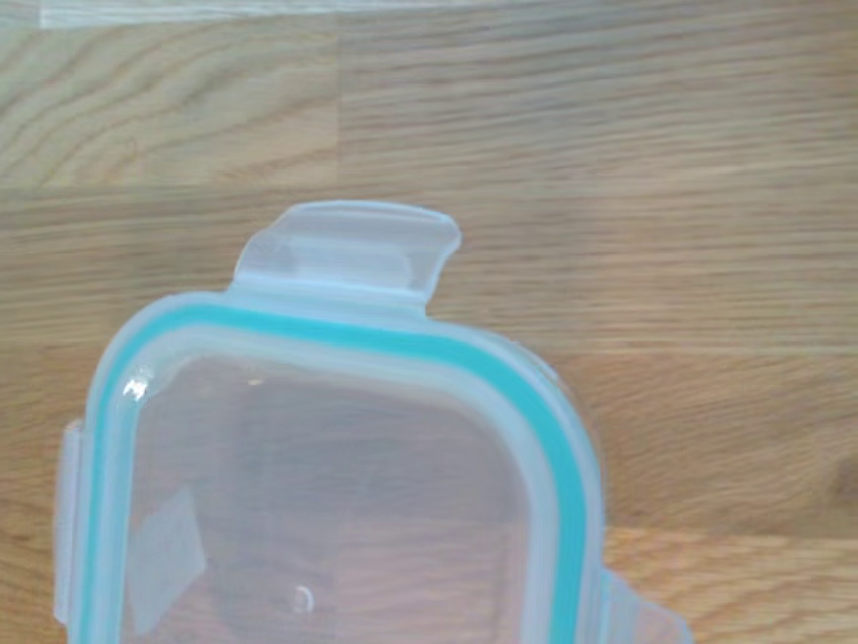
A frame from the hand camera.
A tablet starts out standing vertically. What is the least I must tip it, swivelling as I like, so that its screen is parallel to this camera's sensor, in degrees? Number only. 79
